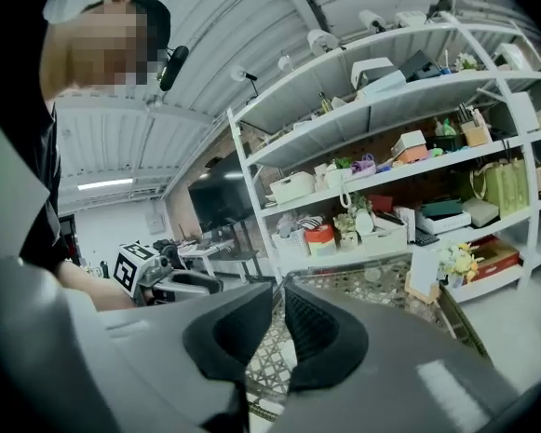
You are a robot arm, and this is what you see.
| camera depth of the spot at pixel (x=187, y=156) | 2731 mm |
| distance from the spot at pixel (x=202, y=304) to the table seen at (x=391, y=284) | 556 mm |
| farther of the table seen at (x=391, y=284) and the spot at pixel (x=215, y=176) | The spot at pixel (x=215, y=176) |
